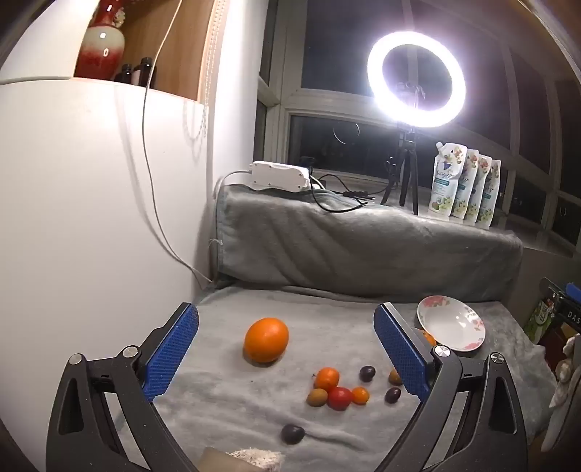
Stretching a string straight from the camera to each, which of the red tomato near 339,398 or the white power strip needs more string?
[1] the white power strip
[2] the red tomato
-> 1
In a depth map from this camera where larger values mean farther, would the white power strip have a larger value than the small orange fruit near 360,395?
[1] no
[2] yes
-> 2
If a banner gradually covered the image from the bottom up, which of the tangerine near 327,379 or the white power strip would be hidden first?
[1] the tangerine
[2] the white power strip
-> 1
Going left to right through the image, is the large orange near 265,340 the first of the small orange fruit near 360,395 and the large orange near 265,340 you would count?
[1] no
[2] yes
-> 2
